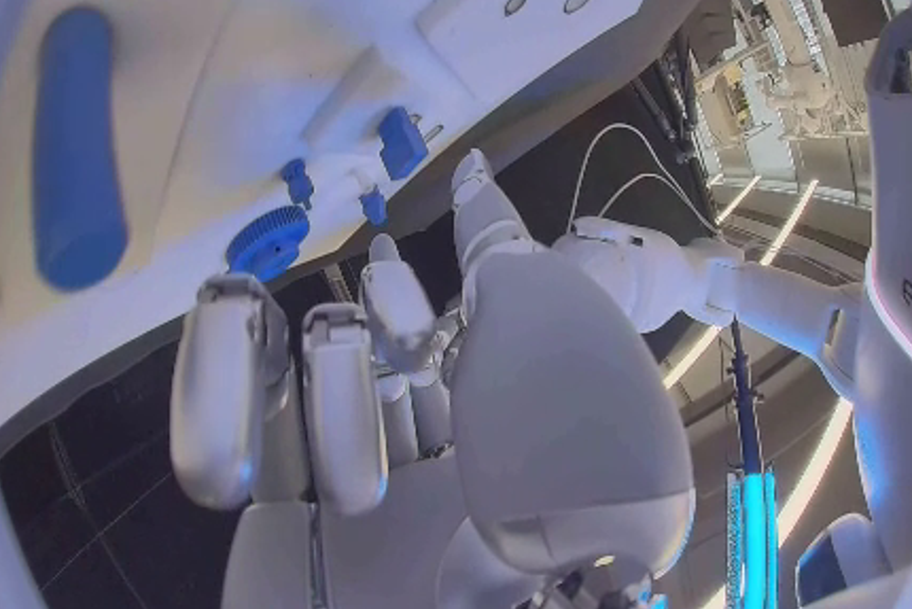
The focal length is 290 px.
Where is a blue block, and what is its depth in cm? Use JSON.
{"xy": [404, 147], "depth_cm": 13.7}
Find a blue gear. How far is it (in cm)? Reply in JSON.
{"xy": [270, 242], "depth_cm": 15.5}
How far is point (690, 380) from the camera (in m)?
2.48
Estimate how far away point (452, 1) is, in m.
0.09
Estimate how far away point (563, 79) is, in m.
0.27
